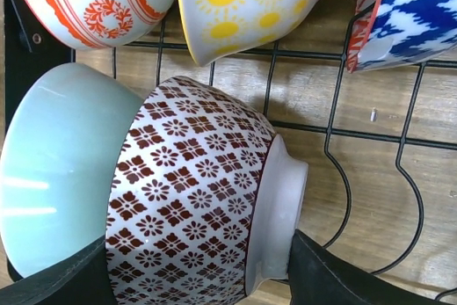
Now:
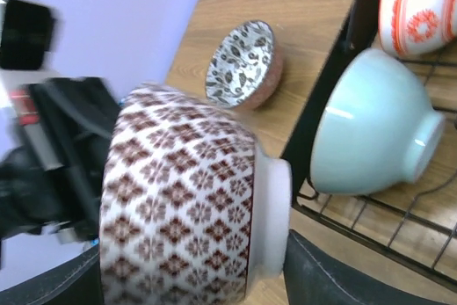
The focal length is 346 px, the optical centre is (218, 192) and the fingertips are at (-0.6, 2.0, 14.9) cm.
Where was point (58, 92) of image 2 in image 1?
out of view
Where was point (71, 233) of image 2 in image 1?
out of view
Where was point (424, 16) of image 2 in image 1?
[102, 7]
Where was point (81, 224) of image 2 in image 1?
out of view
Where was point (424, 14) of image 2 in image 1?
[102, 5]
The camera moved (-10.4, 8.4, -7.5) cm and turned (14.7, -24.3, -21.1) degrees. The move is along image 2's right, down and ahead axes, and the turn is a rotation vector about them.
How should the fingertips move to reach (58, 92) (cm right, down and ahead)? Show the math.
Same point in image 1: out of view, so can't triangulate
Depth by eye: about 20.1 cm
Right of the camera = (x - centre x) * depth / focal length = (58 - 218) * 20.1 / 346 = -9.3 cm
Down from the camera = (y - centre y) * depth / focal length = (92 - 192) * 20.1 / 346 = -5.8 cm
Offset = (right, down, depth) - fingertips = (-9.3, -5.8, 20.1) - (-0.6, 2.0, 14.9) = (-8.7, -7.8, 5.2) cm
Would closing now pinch that exact spot? no
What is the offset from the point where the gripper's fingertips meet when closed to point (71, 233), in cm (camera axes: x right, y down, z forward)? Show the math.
Same point in image 1: out of view, so can't triangulate
Depth by eye: about 20.6 cm
Right of the camera = (x - centre x) * depth / focal length = (71 - 218) * 20.6 / 346 = -8.8 cm
Down from the camera = (y - centre y) * depth / focal length = (233 - 192) * 20.6 / 346 = 2.4 cm
Offset = (right, down, depth) - fingertips = (-8.8, 2.4, 20.6) - (-0.6, 2.0, 14.9) = (-8.2, 0.4, 5.7) cm
Would closing now pinch that exact spot? no
